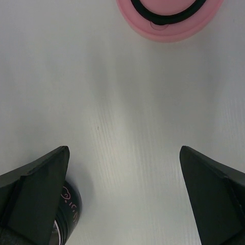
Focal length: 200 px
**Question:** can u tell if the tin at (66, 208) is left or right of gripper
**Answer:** Left, no doubt.

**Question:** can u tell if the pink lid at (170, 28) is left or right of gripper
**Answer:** Right, no doubt.

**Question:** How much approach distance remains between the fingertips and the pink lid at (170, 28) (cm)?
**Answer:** That'd be 14.0 centimeters.

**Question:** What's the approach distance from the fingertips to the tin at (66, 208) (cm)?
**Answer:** About 0.9 centimeters, forward only.

